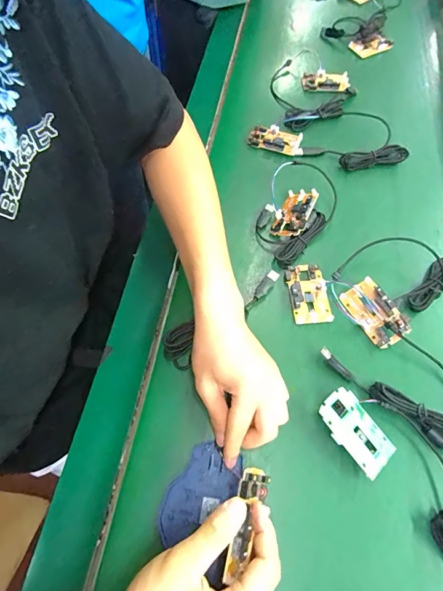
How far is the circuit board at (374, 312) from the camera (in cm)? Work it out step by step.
Endpoints: (353, 285), (399, 341)
Real span ≈ 8.5 cm
Span in pixels = √((399 - 353)² + (341 - 285)²) = 72 px
Focal length ≈ 350 px
Distance = focal length × real span / span in pixels = 350 × 8.5 / 72 = 41.3 cm
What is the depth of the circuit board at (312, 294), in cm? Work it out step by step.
Endpoints: (300, 264), (315, 324)
Real span ≈ 7.4 cm
Span in pixels = √((315 - 300)² + (324 - 264)²) = 62 px
Distance = focal length × real span / span in pixels = 350 × 7.4 / 62 = 41.8 cm
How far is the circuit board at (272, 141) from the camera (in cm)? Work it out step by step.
Endpoints: (247, 137), (303, 150)
Real span ≈ 8.8 cm
Span in pixels = √((303 - 247)² + (150 - 137)²) = 57 px
Distance = focal length × real span / span in pixels = 350 × 8.8 / 57 = 54.0 cm
